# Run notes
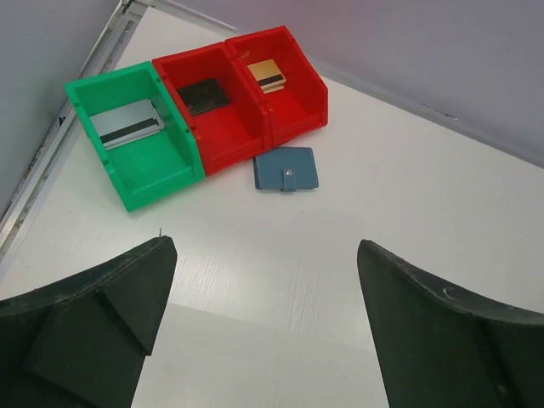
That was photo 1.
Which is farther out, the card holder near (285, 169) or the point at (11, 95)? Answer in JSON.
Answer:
{"estimate": "card holder near (285, 169)"}
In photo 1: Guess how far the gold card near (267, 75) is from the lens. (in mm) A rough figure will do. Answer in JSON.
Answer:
{"estimate_mm": 612}
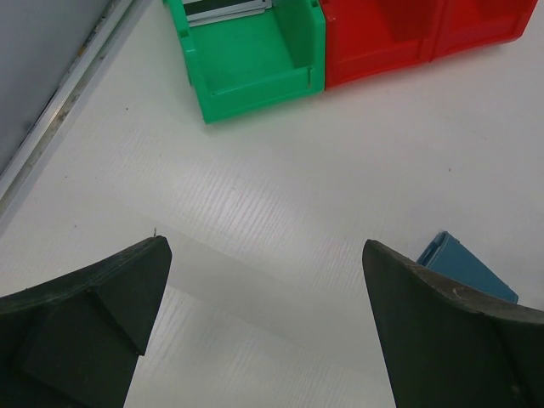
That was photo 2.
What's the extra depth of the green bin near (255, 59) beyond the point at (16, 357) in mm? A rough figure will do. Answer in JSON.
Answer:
{"estimate_mm": 283}
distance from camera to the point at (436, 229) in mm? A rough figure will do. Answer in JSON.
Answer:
{"estimate_mm": 355}
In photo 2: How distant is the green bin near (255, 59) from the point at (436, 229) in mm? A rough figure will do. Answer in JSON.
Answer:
{"estimate_mm": 263}
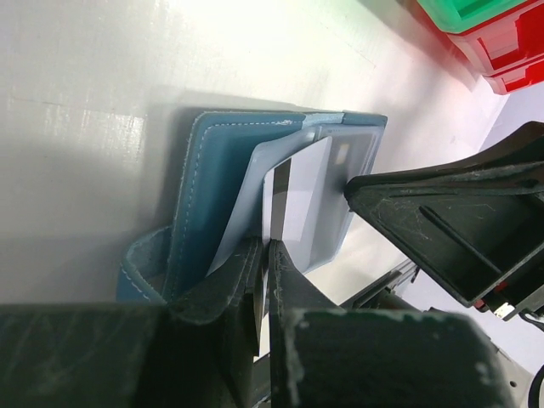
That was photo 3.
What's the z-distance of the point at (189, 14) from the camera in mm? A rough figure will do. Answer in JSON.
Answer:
{"estimate_mm": 88}
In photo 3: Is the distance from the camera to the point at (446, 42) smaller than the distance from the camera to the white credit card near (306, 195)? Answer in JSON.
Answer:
{"estimate": false}
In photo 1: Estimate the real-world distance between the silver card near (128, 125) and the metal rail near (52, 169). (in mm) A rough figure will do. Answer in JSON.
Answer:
{"estimate_mm": 126}
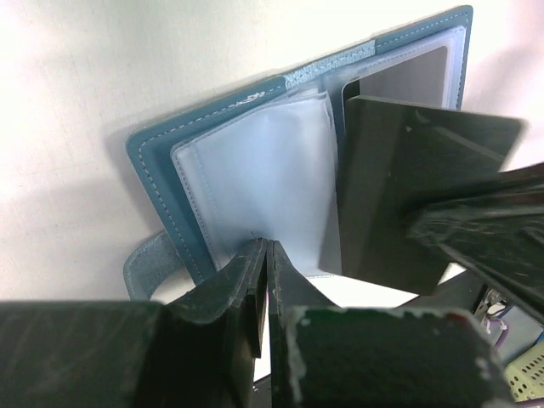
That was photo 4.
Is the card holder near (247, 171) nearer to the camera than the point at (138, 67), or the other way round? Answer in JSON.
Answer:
{"estimate": "point at (138, 67)"}
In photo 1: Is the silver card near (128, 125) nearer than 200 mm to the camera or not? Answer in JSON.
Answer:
{"estimate": false}
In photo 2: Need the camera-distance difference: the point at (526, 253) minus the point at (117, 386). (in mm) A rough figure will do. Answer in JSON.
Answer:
{"estimate_mm": 265}
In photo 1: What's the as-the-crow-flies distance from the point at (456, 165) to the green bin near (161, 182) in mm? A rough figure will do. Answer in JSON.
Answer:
{"estimate_mm": 583}
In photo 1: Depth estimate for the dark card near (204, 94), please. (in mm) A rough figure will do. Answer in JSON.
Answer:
{"estimate_mm": 567}
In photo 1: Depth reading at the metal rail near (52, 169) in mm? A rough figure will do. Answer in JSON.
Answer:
{"estimate_mm": 481}
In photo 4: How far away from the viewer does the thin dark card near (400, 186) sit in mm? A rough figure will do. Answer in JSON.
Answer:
{"estimate_mm": 127}
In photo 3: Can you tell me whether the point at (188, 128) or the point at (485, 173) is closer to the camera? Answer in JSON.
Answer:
{"estimate": "point at (188, 128)"}
